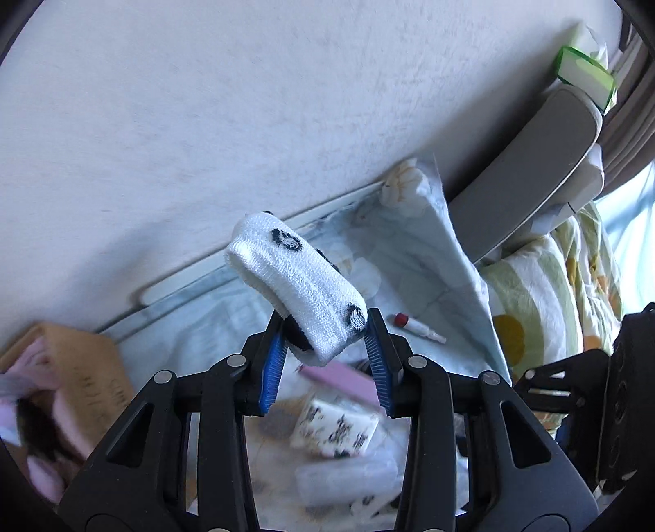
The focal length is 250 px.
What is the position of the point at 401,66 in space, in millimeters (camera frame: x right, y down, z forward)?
(58, -154, 149)

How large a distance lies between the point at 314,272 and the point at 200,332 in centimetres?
17.1

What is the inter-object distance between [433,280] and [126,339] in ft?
1.152

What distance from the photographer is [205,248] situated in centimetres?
21.1

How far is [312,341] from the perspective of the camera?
9.5 centimetres

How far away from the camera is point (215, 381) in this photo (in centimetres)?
6.3

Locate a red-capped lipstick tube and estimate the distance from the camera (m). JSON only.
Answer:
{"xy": [417, 327], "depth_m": 0.254}

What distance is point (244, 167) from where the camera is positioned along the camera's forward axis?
6.43 inches

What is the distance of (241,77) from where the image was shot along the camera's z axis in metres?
0.103

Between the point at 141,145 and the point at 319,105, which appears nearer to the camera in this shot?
the point at 141,145

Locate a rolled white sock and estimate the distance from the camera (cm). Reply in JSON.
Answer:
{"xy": [298, 282], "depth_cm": 9.8}

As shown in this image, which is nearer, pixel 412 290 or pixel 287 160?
pixel 287 160

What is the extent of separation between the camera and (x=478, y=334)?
26.3 cm

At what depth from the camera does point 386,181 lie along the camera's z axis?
28.8cm

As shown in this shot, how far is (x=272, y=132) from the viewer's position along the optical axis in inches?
5.98

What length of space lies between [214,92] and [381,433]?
1.010ft

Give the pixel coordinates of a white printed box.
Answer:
(336, 429)

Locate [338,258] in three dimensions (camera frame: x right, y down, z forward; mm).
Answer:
(10, -3, 269)

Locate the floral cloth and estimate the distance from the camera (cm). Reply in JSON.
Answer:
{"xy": [414, 262], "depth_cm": 28.4}

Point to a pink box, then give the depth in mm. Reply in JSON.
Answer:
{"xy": [339, 378], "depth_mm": 218}

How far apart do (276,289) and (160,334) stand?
0.616 feet

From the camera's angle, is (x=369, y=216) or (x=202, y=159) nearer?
(x=202, y=159)
